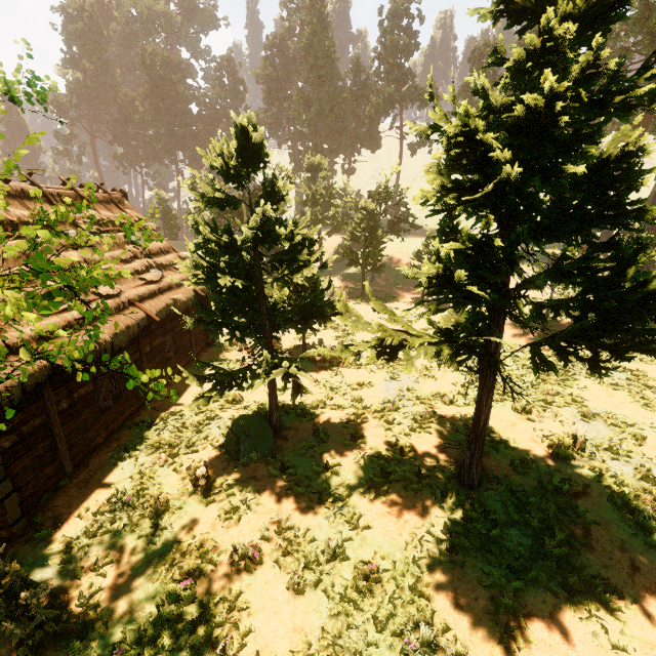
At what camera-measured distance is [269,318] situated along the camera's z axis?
9.41m

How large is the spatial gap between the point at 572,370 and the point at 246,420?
1415cm

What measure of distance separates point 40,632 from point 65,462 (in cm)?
433

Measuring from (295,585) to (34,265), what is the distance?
22.6ft

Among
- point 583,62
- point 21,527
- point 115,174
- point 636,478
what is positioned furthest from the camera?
point 115,174

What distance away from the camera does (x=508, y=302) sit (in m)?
5.84

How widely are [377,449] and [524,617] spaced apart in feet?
15.0

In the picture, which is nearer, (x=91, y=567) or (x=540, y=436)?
(x=91, y=567)

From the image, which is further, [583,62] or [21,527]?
[21,527]

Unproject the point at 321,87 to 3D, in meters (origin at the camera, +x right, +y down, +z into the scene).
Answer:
(-1.05, -37.79, 51.56)

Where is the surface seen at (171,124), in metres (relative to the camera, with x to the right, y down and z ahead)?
(-25.54, -33.24, 53.59)

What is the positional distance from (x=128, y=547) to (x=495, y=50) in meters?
13.1

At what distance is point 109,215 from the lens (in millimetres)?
14172

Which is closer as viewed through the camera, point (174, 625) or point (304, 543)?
point (174, 625)

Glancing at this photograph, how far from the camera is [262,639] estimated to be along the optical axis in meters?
5.86

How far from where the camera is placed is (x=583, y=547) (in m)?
7.05

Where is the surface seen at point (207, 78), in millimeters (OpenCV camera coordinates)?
(-25864, -53599, 70438)

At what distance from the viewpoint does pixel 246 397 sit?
13.8 meters

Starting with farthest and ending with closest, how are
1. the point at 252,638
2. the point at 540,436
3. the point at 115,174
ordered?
the point at 115,174 → the point at 540,436 → the point at 252,638

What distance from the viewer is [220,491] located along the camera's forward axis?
879 centimetres

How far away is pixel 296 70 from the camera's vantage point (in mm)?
55344

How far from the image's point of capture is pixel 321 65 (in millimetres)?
48625

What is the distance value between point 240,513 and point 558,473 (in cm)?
806
